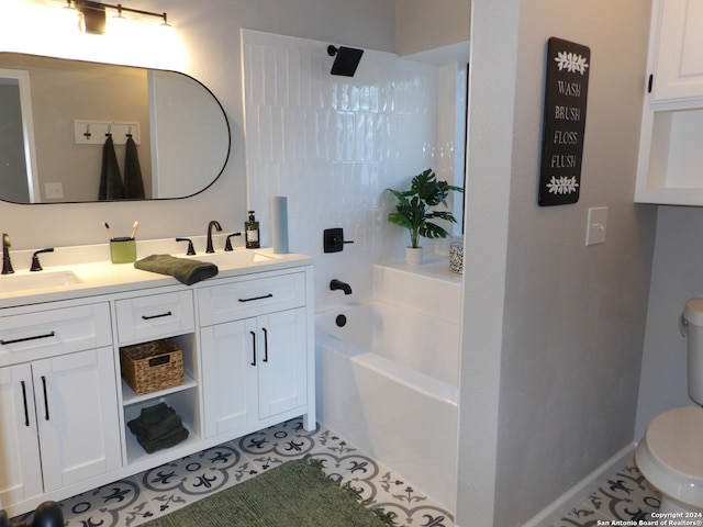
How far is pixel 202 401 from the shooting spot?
2.29 metres

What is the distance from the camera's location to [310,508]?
6.89 ft

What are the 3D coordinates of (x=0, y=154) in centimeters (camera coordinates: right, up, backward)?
(-141, 44, -214)

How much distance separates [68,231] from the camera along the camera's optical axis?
2.33 meters

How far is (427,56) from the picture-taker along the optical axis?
3297 mm

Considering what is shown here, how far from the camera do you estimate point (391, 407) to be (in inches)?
90.8

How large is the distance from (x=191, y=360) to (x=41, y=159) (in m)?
1.05

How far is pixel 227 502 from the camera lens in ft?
7.02

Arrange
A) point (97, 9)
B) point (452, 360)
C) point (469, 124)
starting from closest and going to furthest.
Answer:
1. point (469, 124)
2. point (97, 9)
3. point (452, 360)

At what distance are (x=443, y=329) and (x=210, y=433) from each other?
4.55ft

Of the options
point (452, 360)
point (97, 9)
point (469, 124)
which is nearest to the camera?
point (469, 124)

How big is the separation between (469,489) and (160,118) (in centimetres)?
207

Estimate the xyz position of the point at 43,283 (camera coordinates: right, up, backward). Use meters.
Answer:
(-1.26, -0.08, -2.17)

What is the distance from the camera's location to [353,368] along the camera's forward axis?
249 centimetres

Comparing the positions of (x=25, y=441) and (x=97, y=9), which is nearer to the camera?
(x=25, y=441)

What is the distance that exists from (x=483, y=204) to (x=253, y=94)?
5.20 ft

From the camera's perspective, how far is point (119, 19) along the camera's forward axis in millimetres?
2305

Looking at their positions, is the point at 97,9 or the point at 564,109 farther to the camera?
the point at 97,9

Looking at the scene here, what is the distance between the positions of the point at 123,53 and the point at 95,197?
2.13ft

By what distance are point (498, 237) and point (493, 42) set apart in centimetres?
57

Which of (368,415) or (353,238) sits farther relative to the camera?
(353,238)

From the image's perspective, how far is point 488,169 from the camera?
5.36 ft

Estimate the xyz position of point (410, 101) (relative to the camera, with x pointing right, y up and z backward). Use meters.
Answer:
(0.38, 1.04, -3.42)
